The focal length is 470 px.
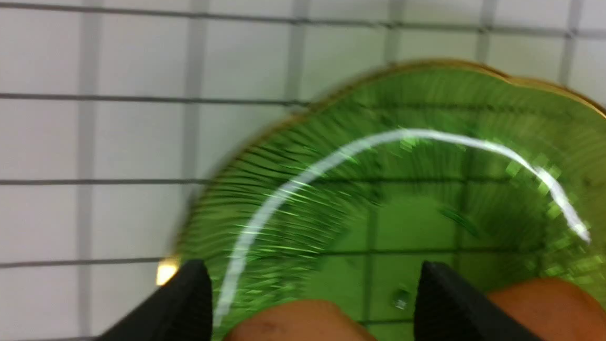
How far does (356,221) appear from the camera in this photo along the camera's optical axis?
0.243m

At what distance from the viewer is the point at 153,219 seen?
23.3 cm

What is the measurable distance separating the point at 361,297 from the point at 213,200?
0.308 feet

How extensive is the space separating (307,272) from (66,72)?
0.150 metres

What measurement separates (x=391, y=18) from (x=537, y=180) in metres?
0.112

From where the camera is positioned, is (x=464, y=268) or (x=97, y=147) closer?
(x=97, y=147)

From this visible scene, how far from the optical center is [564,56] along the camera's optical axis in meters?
0.251

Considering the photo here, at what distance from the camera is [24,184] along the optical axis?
22.4 cm

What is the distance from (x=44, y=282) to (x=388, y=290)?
0.565 feet

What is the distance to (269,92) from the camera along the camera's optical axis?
0.234 metres

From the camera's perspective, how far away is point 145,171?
9.08 inches

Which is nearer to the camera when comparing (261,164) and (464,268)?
(261,164)

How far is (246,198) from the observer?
0.225 m

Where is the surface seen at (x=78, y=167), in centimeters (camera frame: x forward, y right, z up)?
(22.7, -10.7, 0.1)

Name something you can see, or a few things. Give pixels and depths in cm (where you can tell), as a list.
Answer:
- green plate (439, 142): 23.5 cm
- held potato (303, 332)

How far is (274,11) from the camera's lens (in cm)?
23.0

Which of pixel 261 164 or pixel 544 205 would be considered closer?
pixel 261 164

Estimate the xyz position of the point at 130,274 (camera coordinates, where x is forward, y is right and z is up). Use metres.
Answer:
(0.235, -0.086, -0.052)
